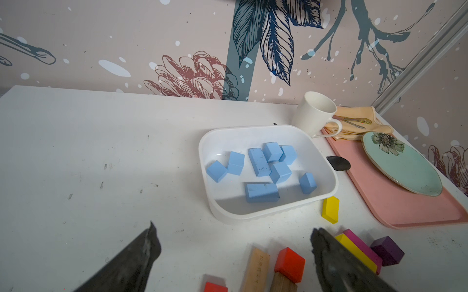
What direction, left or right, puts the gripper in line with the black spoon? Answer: right
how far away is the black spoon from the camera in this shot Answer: 39.2cm
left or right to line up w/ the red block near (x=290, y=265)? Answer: right
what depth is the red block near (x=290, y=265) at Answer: 22.8cm
